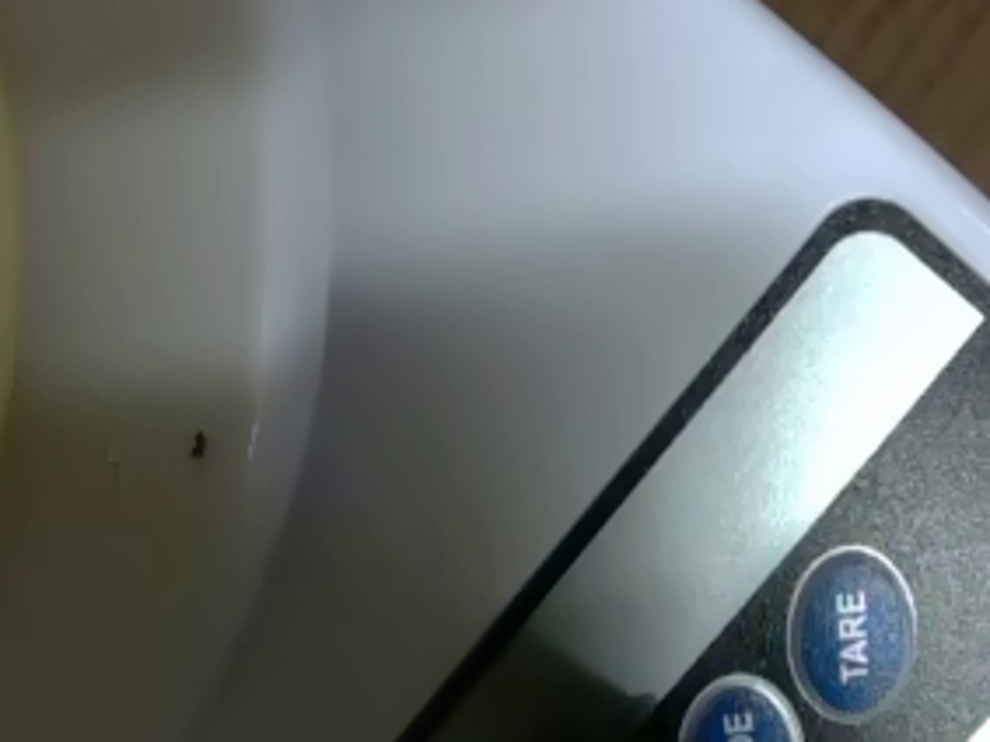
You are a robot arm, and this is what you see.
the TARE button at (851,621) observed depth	0.10 m.
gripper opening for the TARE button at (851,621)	0.01 m.
